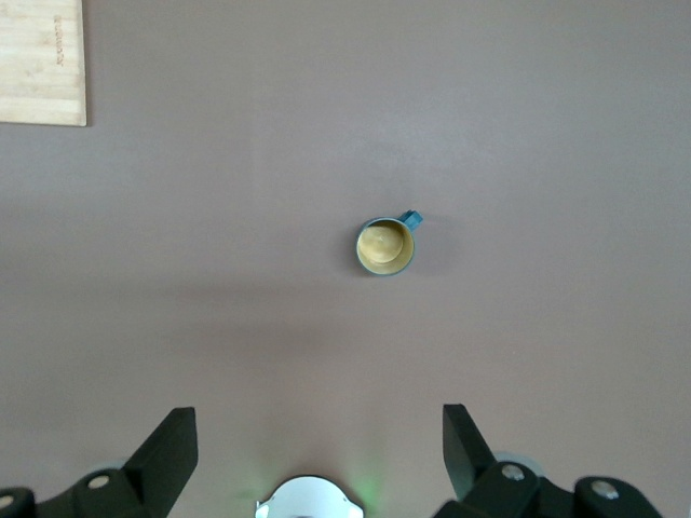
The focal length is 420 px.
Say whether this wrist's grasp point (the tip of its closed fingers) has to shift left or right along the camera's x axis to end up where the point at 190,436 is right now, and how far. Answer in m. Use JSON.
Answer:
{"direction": "left", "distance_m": 0.045}

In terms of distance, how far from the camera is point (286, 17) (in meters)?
0.621

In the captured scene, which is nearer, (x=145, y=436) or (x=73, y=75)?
(x=73, y=75)

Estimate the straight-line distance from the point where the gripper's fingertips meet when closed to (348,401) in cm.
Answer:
56.8

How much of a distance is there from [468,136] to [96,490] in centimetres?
64.0

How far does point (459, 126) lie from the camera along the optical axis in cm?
63.6

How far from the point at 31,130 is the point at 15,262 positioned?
0.218 m

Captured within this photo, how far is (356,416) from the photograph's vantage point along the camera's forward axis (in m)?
0.706

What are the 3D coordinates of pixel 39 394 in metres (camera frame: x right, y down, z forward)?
(-0.533, 0.231, 0.714)

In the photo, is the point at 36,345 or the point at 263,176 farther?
the point at 36,345

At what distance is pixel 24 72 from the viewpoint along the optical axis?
63.9cm

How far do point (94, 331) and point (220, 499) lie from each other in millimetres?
365

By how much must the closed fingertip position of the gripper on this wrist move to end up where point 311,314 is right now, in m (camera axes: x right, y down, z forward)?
(-0.049, 0.028, 0.519)

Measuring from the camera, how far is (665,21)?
0.608m

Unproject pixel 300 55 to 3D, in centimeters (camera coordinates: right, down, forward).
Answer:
(-7.2, -31.0, 62.8)

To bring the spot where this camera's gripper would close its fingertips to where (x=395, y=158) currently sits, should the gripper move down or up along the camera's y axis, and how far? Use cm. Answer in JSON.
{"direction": "up", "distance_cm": 21.8}

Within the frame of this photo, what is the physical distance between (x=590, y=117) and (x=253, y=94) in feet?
1.687

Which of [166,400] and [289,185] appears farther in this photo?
[166,400]

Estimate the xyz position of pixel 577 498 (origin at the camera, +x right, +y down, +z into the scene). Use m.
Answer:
(0.054, 0.056, 0.097)

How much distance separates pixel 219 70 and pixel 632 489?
2.263 feet

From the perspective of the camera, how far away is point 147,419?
71.7 centimetres

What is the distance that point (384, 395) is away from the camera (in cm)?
69.9

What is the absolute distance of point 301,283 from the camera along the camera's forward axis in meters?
0.676

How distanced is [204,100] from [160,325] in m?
0.369

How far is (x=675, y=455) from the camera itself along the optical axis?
2.300 ft
